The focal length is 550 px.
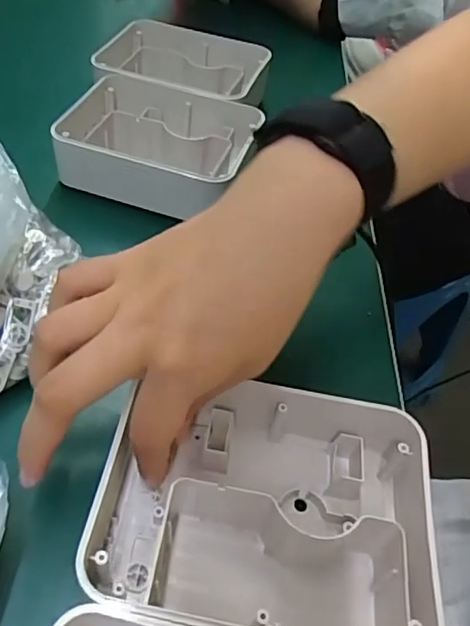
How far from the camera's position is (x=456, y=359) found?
1.054m

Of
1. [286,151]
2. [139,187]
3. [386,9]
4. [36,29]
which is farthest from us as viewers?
[36,29]

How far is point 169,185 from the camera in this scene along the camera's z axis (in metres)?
0.346

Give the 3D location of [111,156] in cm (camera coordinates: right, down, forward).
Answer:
(-7.9, -9.9, 34.2)

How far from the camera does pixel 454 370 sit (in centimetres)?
105.0

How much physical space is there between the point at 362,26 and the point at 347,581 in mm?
509

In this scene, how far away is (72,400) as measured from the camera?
7.92 inches

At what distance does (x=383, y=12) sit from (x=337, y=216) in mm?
411

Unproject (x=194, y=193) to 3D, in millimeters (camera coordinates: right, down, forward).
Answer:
(-26, -76, 344)

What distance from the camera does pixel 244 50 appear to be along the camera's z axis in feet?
1.514

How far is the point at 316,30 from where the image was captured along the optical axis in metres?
0.579

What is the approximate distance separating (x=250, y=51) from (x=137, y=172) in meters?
0.192

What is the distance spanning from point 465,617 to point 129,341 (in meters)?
0.228

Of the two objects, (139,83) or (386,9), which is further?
(386,9)

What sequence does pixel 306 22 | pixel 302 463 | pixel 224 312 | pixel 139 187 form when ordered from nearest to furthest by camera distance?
pixel 224 312, pixel 302 463, pixel 139 187, pixel 306 22

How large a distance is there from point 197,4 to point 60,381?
0.611 m

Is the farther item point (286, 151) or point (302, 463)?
point (302, 463)

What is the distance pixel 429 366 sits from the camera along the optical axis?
1.085m

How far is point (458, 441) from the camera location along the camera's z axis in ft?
3.561

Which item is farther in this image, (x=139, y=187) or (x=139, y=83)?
(x=139, y=83)

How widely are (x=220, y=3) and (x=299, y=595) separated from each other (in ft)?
2.105

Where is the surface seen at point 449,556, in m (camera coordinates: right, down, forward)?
(0.123, 0.140, 0.338)

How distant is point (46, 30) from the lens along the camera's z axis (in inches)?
29.15
